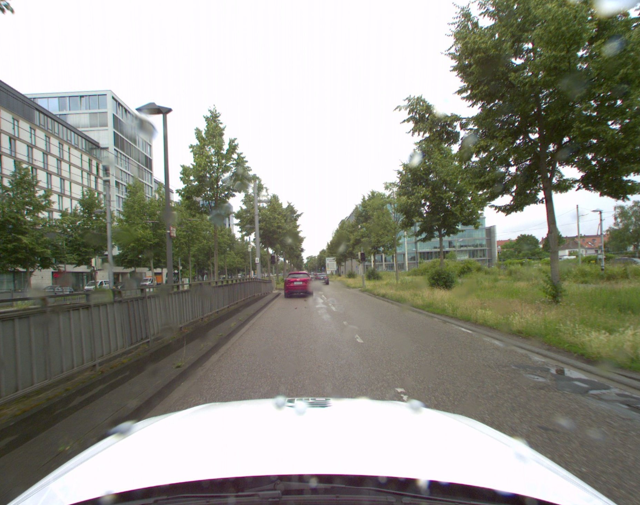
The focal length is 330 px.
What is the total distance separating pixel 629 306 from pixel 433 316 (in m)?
5.46

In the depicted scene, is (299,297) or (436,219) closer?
(299,297)

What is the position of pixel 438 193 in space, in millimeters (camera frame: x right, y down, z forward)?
(7009, -3468, 20815)

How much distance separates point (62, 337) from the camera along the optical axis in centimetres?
329

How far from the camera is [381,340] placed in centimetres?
740

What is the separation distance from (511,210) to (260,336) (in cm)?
1087

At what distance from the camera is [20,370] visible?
8.95ft

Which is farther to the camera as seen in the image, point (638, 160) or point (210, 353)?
point (638, 160)

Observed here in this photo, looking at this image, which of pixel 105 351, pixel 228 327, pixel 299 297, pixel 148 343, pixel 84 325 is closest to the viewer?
pixel 84 325

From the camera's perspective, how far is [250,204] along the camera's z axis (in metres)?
29.9

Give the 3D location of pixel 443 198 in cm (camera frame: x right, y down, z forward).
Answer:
(761, -326, 2174)

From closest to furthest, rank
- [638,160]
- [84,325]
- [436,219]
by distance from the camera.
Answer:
[84,325], [638,160], [436,219]

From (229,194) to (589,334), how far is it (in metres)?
10.6

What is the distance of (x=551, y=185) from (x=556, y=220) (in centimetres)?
122

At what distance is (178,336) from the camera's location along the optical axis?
6036mm

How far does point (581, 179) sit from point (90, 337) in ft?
45.7

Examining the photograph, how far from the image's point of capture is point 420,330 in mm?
8570

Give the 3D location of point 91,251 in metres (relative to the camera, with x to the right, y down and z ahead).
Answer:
(-26.96, -0.12, 37.68)

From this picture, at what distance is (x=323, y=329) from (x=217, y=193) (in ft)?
20.6

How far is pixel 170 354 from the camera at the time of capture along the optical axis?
17.7ft

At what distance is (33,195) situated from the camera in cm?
3083

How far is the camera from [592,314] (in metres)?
8.33
